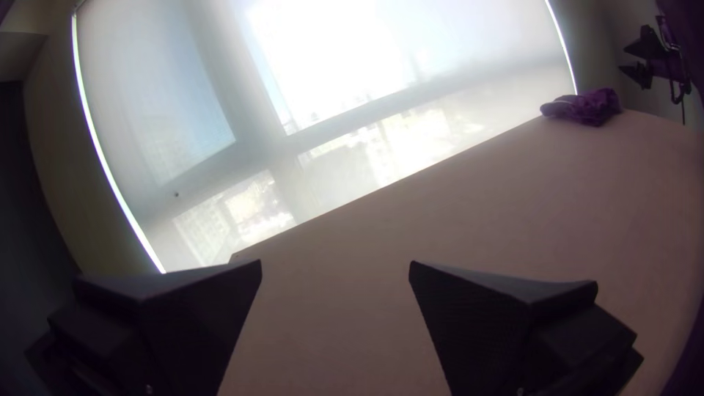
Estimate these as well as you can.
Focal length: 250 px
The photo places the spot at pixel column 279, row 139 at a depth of 64 cm.
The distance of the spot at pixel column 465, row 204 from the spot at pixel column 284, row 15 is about 65 cm.
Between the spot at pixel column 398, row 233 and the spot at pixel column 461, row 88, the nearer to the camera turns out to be the spot at pixel column 398, row 233.
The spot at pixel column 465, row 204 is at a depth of 35 cm.
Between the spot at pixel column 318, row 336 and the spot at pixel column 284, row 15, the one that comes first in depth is the spot at pixel column 318, row 336.
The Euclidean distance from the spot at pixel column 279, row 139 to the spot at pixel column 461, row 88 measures 57 cm.
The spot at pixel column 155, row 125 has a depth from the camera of 58 cm.
